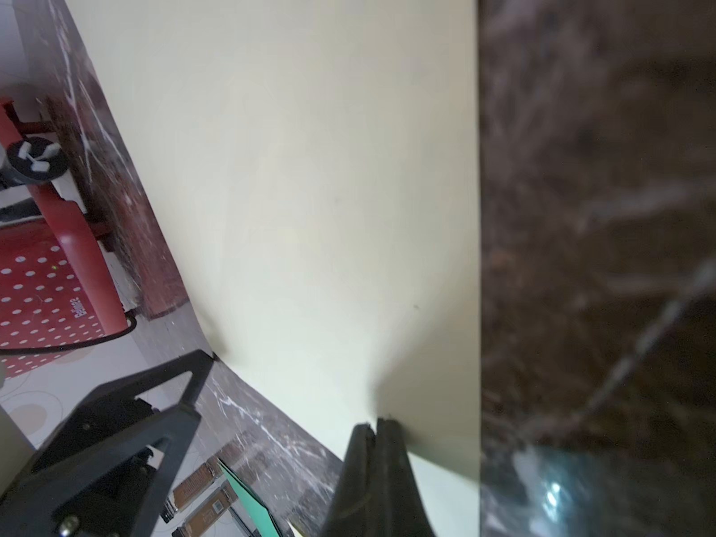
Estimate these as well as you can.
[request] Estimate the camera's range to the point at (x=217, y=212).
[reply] The camera is 11.7 cm from the point at (x=217, y=212).
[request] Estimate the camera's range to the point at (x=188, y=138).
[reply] The camera is 10.9 cm from the point at (x=188, y=138).
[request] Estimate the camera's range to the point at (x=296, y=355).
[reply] The camera is 12.3 cm from the point at (x=296, y=355).
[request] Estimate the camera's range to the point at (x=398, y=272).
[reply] The camera is 6.9 cm from the point at (x=398, y=272).
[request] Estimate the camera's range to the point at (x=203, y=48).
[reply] The camera is 8.1 cm from the point at (x=203, y=48).
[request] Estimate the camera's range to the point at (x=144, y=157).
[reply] The camera is 15.3 cm from the point at (x=144, y=157).
